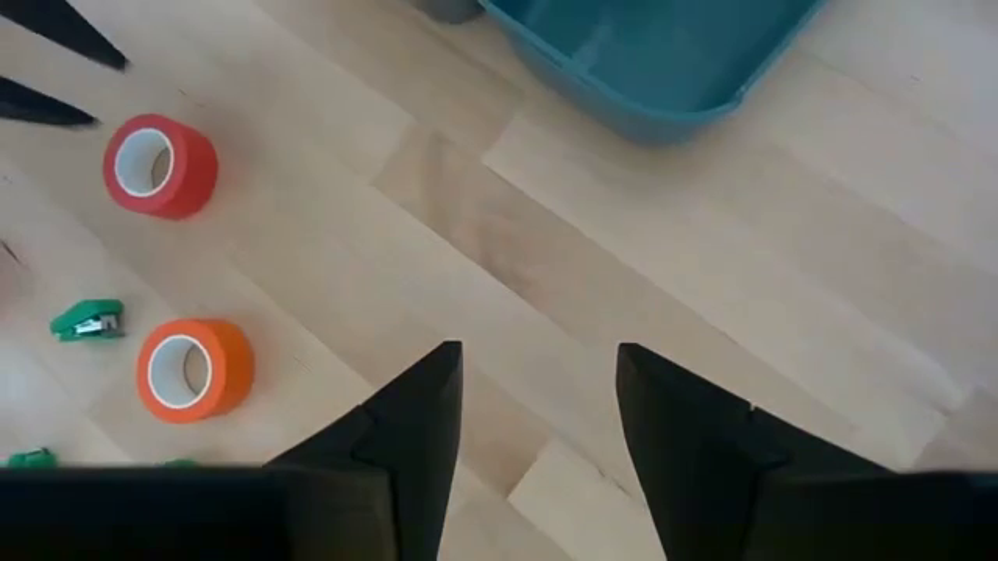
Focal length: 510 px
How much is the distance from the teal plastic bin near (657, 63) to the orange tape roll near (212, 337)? About 29.2 cm.
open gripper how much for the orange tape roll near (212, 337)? About 6.5 cm.
